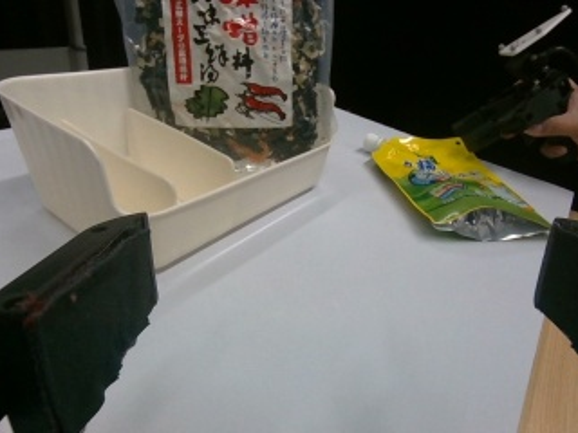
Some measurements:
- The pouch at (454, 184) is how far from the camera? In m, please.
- 0.370 meters
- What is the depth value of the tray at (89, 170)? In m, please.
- 0.217 meters
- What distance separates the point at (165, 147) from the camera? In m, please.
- 0.315 meters
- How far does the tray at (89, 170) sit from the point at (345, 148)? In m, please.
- 0.333 meters
